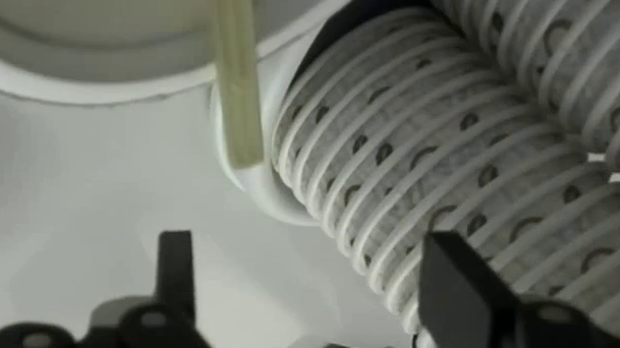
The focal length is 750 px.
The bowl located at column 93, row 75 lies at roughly 16.7 cm from the camera.
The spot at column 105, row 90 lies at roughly 17.0 cm from the camera.
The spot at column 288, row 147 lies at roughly 28.7 cm from the camera.
